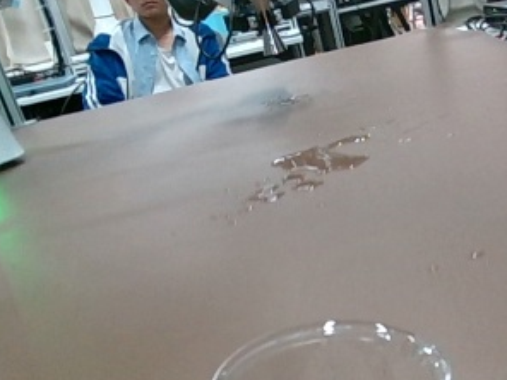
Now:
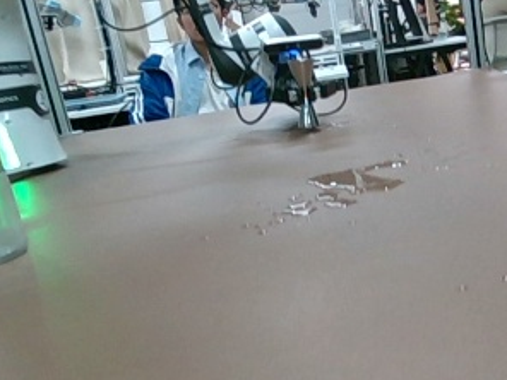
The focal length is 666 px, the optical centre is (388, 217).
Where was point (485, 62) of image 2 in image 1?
[439, 16]
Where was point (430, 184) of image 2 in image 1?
[394, 158]
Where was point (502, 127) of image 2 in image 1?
[461, 91]
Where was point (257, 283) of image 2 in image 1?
[234, 277]
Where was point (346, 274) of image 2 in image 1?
[320, 262]
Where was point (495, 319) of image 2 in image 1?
[467, 299]
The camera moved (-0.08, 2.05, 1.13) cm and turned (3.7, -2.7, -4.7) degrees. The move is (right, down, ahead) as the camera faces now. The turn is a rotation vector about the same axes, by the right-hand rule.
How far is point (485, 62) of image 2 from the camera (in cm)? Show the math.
In image 1: (439, 16)
Lens distortion: small
Corrected for the turn = (439, 16) rotated by (-3.7, 2.7, 4.7) degrees = (484, 67)
Shift in y = 67 - 62 = 5 px, too small to triangulate
Depth by eye ≈ 184.6 cm
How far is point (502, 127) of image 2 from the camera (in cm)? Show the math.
In image 1: (461, 91)
Lens distortion: small
Corrected for the turn = (461, 91) rotated by (-3.7, 2.7, 4.7) degrees = (500, 142)
Shift in y = 142 - 127 = 15 px
Pixels from centre = 142 - 217 = -75 px
Depth = (focal length * move down - pixels from centre * move ahead) / shift = (666 * 2.05 - (-75) * 1.13) / 15 = (1365.3 - (-84.75)) / 15 = 1450.05 / 15 = 96.7 cm
